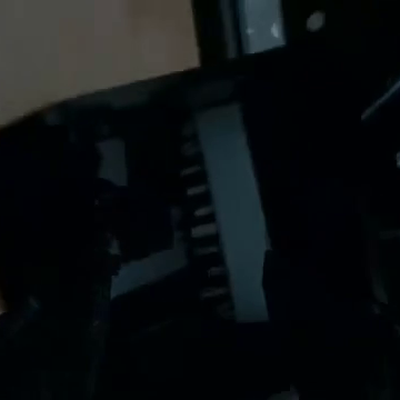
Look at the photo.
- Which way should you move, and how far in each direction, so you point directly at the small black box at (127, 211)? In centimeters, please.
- left 1.9 cm and up 0.7 cm
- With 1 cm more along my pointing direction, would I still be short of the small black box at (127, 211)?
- yes
